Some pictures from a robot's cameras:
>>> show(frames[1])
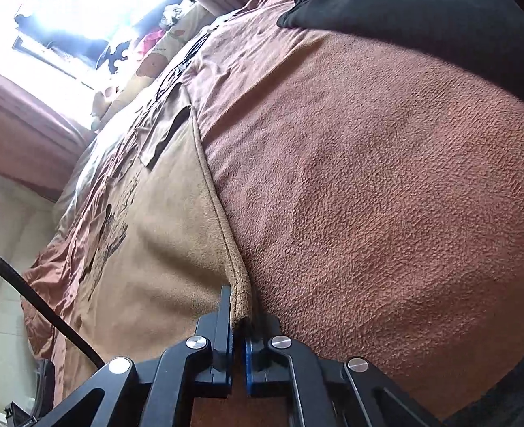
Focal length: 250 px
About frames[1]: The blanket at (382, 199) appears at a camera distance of 12.3 centimetres.
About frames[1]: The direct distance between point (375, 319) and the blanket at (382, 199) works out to 6.0 centimetres.
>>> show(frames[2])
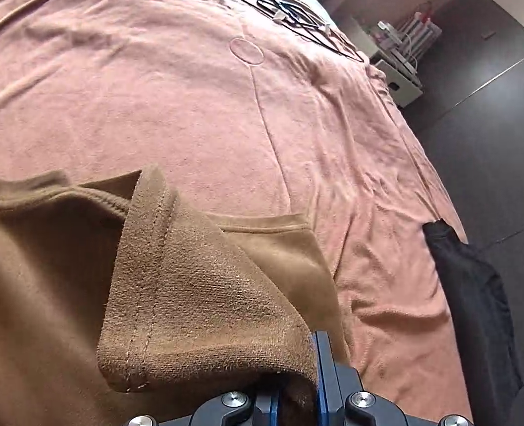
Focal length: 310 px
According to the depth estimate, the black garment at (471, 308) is 37.3 centimetres from the camera.
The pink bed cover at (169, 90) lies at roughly 28.4 centimetres from the camera.
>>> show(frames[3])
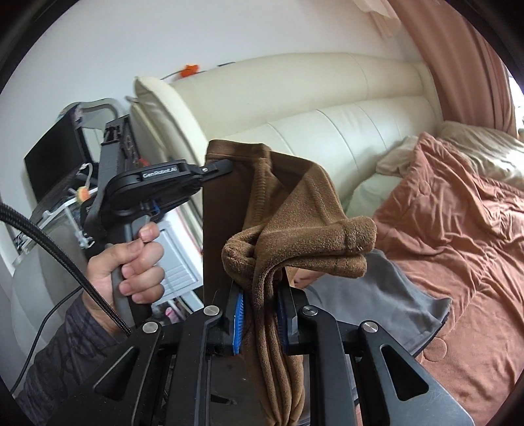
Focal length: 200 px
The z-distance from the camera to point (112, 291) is 14.8 centimetres.
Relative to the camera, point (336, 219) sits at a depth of 9.9 centimetres.
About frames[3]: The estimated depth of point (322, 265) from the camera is 8.7 centimetres.
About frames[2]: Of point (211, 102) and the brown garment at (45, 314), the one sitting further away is point (211, 102).
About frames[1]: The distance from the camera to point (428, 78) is 12.8 centimetres.
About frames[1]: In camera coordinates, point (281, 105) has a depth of 22.3 centimetres.
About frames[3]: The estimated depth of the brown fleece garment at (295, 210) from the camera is 10.8 centimetres.
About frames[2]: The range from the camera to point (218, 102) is 31.3 centimetres.
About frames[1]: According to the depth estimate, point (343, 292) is 11.4 centimetres from the camera.
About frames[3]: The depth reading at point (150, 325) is 6.3 centimetres.
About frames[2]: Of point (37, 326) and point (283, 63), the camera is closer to point (37, 326).
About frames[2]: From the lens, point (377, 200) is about 38.9 centimetres away.
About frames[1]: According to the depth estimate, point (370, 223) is 12.2 centimetres from the camera.
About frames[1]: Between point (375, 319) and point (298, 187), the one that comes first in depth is point (375, 319).
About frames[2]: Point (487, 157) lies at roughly 115.2 centimetres from the camera.
